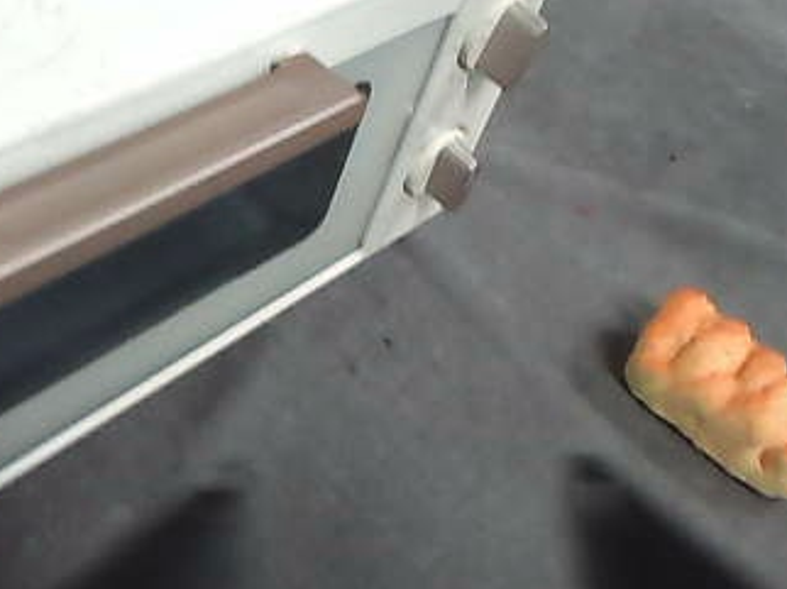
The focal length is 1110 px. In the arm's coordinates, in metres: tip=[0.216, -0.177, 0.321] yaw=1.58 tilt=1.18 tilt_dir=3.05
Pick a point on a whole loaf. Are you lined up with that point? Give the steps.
Whole loaf: at (739, 394)
Spot straight below the gripper: below the image
Offset right in the image: about 0.207 m
Offset up in the image: about 0.239 m
Image right, in the arm's axes = (cos(yaw), sin(yaw)) = (cos(1.58), sin(1.58)) = (-0.009, 1.000)
Image up, in the arm's axes = (-sin(yaw), cos(yaw)) = (-1.000, -0.009)
Move = offset right * image right + offset up * image up = 0.207 * (-0.009, 1.000) + 0.239 * (-1.000, -0.009) = (-0.241, 0.205) m
Goal = tip + move = (0.216, -0.177) + (-0.241, 0.205) = (-0.025, 0.028) m
Length of the move = sqrt((-0.241)^2 + 0.205^2) = 0.316 m
Lined up (within 0.02 m)? 0.316 >= 0.02, so no
